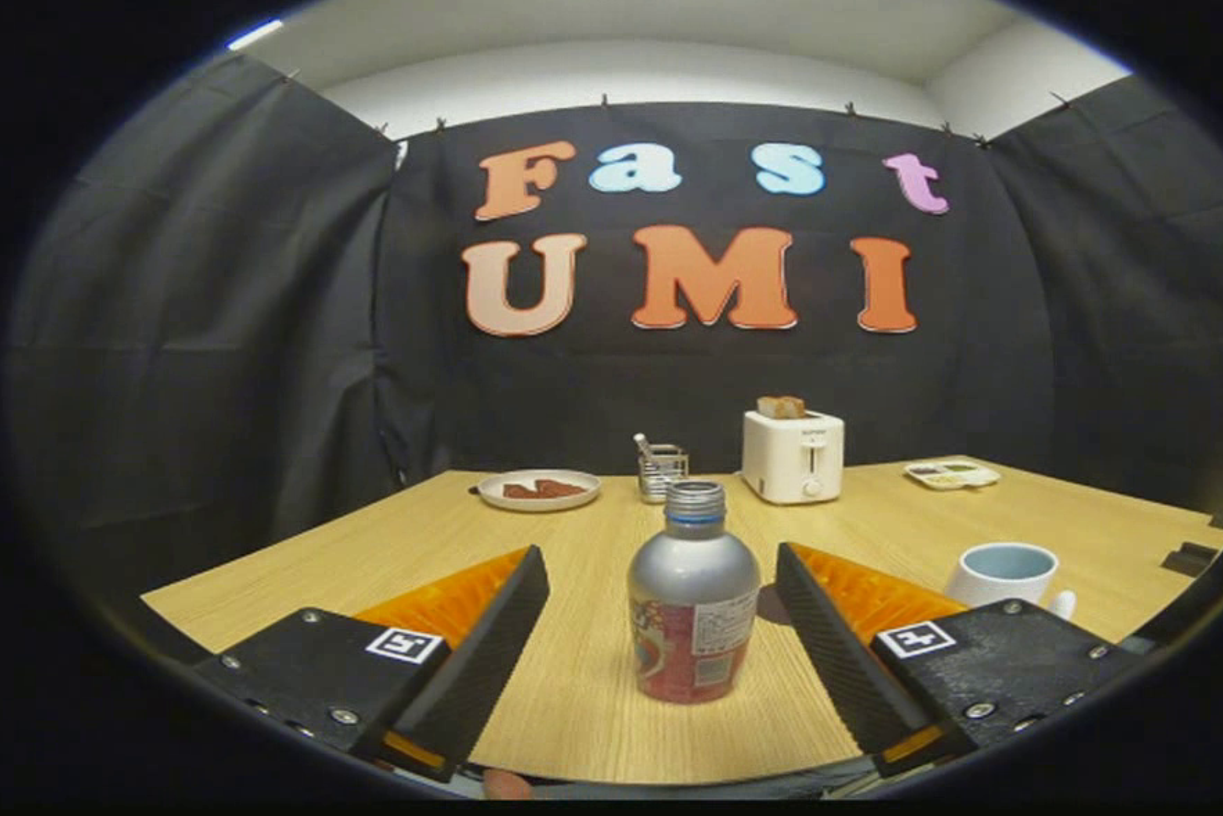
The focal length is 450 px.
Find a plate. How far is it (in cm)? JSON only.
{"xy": [489, 489], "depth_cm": 65.5}
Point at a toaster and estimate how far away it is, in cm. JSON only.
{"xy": [791, 468], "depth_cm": 58.6}
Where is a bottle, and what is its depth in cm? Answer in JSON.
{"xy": [693, 568], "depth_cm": 19.9}
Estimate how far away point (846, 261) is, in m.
0.802
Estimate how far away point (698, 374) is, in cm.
82.8
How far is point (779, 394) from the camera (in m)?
0.818
